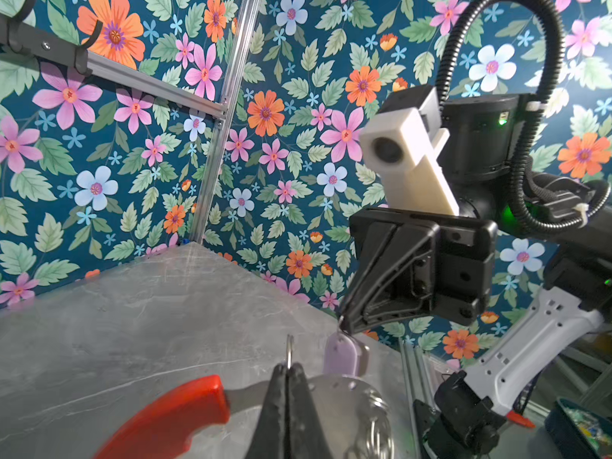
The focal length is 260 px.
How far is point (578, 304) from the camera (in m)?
0.358
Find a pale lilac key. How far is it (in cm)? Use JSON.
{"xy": [342, 349], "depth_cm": 15.9}
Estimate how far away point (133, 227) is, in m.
0.647
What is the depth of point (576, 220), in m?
0.223
